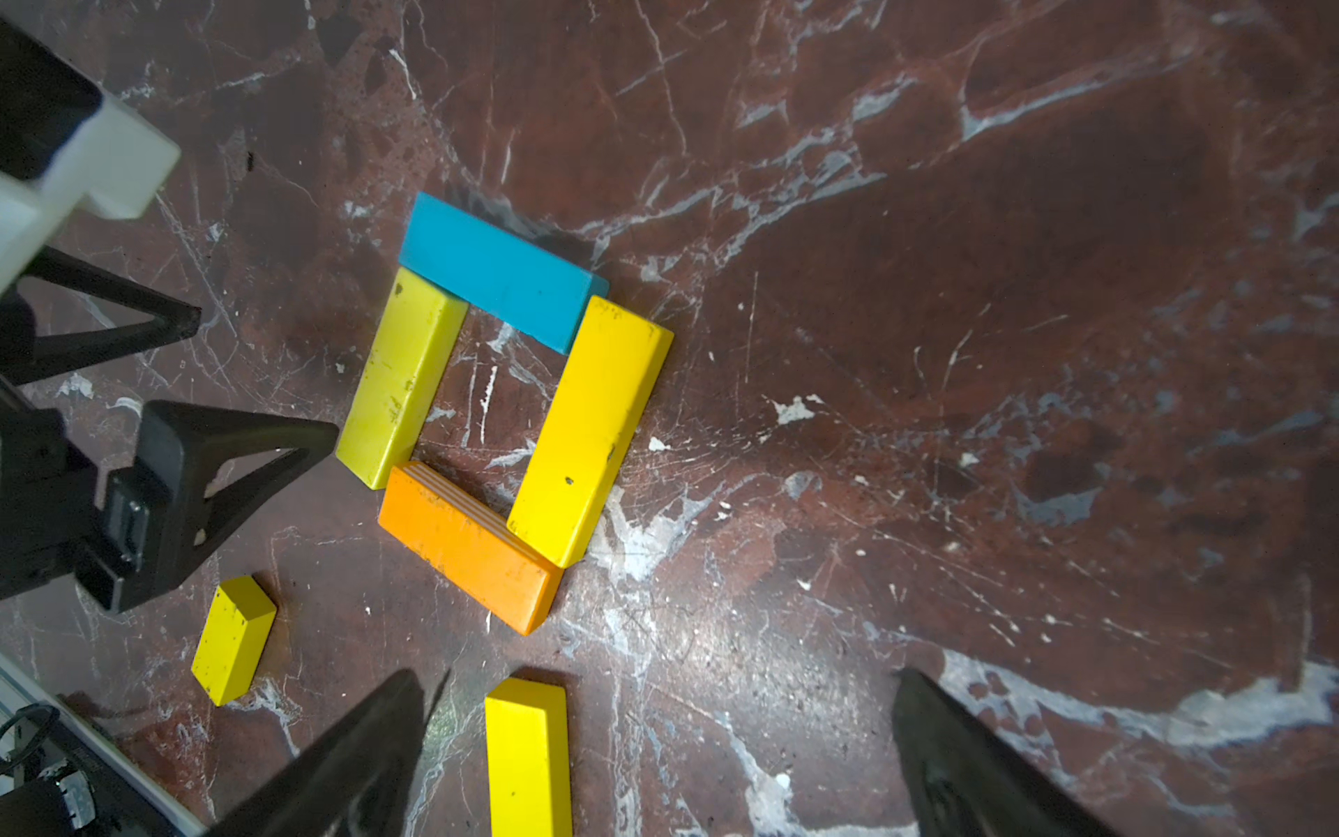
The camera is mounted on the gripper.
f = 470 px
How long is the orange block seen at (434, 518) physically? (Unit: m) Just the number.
0.089
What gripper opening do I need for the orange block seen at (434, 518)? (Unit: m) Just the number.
0.032
